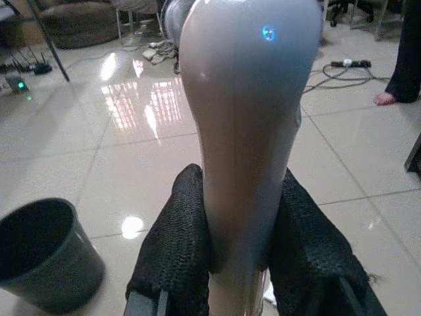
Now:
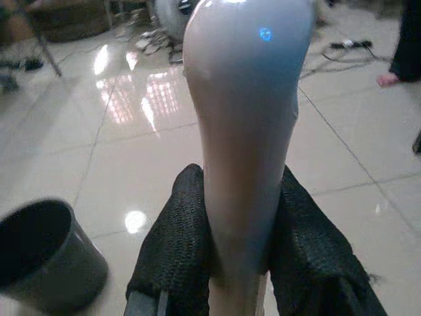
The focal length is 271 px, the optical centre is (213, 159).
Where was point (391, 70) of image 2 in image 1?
[388, 90]
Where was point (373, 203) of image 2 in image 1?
[365, 216]
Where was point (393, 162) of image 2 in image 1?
[386, 178]
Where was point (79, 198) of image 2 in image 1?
[80, 200]
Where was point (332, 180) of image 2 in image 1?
[326, 192]
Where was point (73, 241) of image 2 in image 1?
[73, 240]
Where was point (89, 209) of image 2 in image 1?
[89, 211]
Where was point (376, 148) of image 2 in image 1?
[370, 164]
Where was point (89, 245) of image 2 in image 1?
[88, 244]
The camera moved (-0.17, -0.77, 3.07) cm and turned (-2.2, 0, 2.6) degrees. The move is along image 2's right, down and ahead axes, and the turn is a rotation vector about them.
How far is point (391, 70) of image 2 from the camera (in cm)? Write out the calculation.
Match in image 1: (388, 90)
Lens distortion: small
Without the rotation = (388, 90) rotated by (2.2, 0, -2.6) degrees = (386, 71)
Parallax in x = 386 − 391 = -5 px, too small to triangulate
Depth by eye ≈ 122.0 cm
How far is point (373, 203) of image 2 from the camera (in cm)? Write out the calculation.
Match in image 1: (365, 216)
Lens distortion: small
Without the rotation = (365, 216) rotated by (2.2, 0, -2.6) degrees = (366, 198)
Parallax in x = 366 − 373 = -7 px, too small to triangulate
Depth by eye ≈ 79.0 cm
